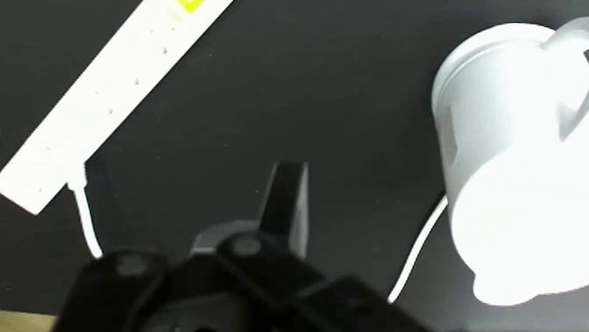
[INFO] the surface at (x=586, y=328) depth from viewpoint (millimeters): 707
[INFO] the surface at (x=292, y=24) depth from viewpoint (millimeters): 542
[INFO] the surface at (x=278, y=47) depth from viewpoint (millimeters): 556
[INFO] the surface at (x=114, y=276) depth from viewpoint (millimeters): 109
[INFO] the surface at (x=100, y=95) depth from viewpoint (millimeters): 577
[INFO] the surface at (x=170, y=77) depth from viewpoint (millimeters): 590
